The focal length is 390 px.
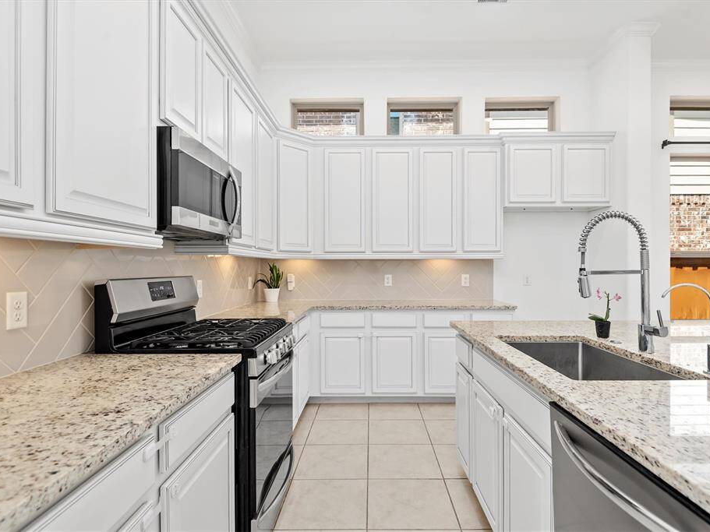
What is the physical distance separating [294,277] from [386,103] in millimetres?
2065

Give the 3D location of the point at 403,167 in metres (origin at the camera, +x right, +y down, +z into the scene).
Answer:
(0.48, -0.97, 3.76)

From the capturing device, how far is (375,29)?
343 cm

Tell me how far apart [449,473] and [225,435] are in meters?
1.51

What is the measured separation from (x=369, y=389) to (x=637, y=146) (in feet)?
10.8

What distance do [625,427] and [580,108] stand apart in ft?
13.4

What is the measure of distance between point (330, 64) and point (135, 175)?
10.3ft

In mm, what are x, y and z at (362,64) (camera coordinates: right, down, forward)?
(86, -2074, 3969)

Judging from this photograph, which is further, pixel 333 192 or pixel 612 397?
pixel 333 192

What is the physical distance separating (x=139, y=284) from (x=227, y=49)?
1.39m

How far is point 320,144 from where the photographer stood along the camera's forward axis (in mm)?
3775

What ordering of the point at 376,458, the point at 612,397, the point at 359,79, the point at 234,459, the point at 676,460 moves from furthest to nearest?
the point at 359,79 > the point at 376,458 > the point at 234,459 > the point at 612,397 > the point at 676,460

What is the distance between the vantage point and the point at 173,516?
1.08 m

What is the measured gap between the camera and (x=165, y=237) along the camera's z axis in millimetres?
2119

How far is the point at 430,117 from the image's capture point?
4163mm

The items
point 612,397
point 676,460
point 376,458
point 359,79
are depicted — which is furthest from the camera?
point 359,79

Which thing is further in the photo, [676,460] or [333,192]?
[333,192]

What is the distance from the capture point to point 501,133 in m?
3.65

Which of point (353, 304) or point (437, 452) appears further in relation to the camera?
point (353, 304)

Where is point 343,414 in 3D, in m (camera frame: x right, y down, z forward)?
(-0.10, 1.28, 3.33)

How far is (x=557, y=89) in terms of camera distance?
3.92 m

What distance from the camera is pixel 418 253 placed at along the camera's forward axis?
3.75m

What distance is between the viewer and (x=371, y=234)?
3.78m
